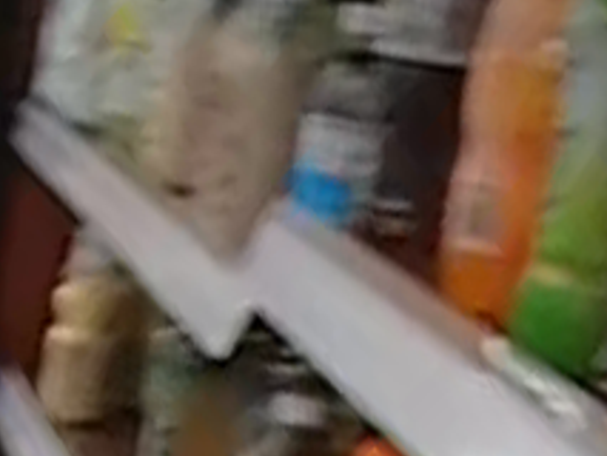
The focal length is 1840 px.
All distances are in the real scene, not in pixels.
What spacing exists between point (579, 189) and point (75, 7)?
48.96 inches

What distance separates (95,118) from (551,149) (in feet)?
3.970

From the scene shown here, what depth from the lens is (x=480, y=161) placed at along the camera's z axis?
0.865m

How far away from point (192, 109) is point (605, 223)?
28.55 inches

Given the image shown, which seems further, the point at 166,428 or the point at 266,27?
the point at 166,428

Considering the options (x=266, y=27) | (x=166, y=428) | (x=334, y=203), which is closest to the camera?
(x=334, y=203)

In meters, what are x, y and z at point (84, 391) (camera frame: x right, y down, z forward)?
(-0.235, 0.176, 1.963)

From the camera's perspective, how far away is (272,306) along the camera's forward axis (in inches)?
43.75

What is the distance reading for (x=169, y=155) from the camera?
59.58 inches

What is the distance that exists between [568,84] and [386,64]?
1.049 feet

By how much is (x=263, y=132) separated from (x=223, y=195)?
0.053m

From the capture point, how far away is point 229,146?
4.434 ft

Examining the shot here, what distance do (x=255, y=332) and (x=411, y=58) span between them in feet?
0.652

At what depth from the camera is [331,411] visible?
1.195m

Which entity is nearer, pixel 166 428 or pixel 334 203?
pixel 334 203

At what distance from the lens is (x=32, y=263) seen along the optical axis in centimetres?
212.6

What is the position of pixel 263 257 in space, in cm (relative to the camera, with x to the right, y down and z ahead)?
(-2.4, 1.8, 108.4)

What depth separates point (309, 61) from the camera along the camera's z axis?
122.7 cm

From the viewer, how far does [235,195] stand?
127.2 centimetres

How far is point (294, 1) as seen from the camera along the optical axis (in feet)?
4.077

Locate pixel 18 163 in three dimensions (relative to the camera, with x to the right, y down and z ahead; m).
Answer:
(-0.324, -0.073, 2.091)

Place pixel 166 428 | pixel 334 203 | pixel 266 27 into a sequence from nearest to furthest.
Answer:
pixel 334 203
pixel 266 27
pixel 166 428
